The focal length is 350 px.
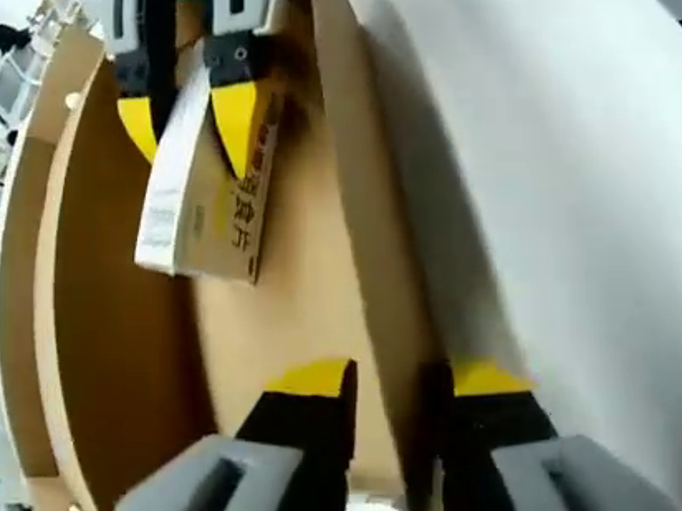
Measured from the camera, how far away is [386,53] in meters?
0.178

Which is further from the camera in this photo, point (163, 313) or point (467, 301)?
point (163, 313)

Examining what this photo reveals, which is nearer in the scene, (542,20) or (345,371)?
(345,371)

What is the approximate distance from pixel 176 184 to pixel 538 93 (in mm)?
180

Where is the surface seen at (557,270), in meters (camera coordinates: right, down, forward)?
(0.091, 0.009, 0.129)

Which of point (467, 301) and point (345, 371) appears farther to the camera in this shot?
point (467, 301)

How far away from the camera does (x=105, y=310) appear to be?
0.158 meters

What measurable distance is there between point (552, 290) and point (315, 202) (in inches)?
4.75

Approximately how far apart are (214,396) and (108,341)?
0.067 metres

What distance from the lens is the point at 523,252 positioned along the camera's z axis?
0.136 meters

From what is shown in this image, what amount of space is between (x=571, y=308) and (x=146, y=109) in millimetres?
212

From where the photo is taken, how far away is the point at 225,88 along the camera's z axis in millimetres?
131

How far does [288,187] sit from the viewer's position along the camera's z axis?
0.185 meters

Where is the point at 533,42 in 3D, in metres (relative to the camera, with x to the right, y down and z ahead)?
(0.105, -0.116, 0.144)

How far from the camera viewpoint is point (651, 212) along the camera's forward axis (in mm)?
112

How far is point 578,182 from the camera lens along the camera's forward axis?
129 millimetres

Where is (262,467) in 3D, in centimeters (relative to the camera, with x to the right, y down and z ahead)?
(-1.7, 4.3, 6.0)

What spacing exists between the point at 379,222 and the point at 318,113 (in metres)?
0.102

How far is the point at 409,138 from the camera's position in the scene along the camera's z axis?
0.539ft

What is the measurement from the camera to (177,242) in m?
0.137

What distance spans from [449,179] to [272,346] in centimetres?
12.0
